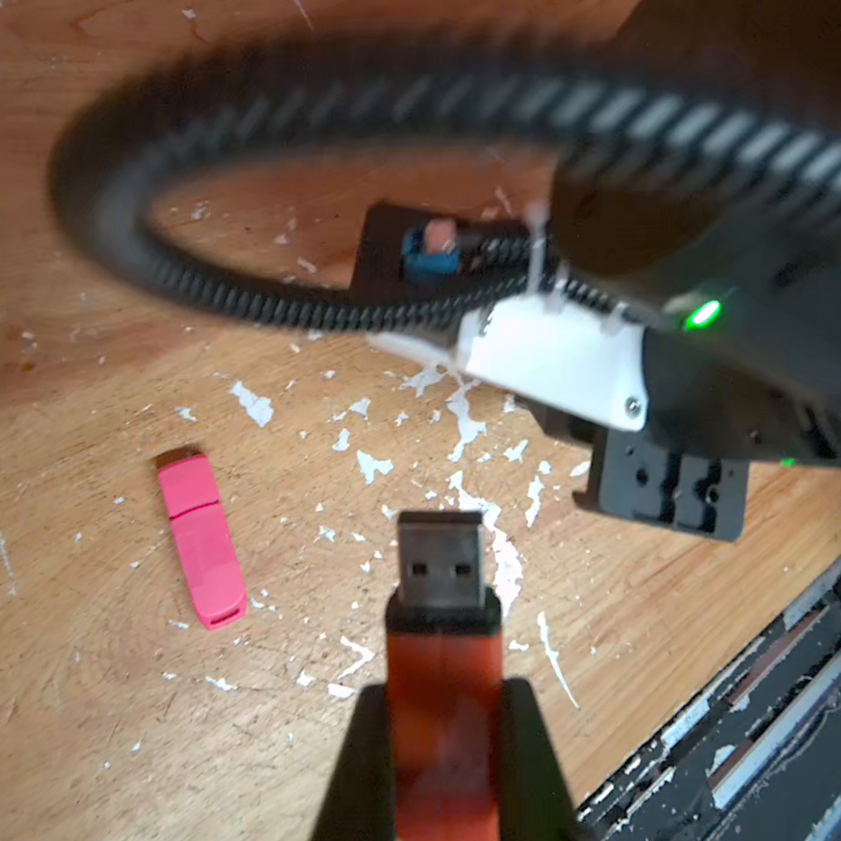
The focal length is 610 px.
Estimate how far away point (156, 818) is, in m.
0.218
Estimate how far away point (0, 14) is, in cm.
21.6
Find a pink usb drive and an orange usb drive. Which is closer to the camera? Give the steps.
Pink usb drive: pixel (185, 478), depth ~ 22.6 cm
Orange usb drive: pixel (445, 614), depth ~ 8.5 cm
Depths: 8.5 < 22.6
Closer to the camera: orange usb drive
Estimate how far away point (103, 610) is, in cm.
21.6
